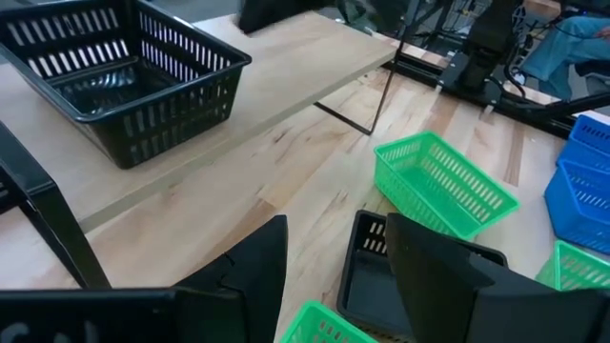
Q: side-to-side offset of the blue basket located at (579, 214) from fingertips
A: Right: 31.9 cm
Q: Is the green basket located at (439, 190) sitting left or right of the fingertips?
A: Right
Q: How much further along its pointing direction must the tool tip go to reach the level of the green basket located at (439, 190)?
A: 31.1 cm
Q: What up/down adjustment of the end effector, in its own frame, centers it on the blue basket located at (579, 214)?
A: Down: 11.8 cm
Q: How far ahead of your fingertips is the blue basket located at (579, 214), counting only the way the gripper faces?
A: 23.7 cm
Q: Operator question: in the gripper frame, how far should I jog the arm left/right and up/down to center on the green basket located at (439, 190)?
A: Right: 17.7 cm and down: 11.6 cm
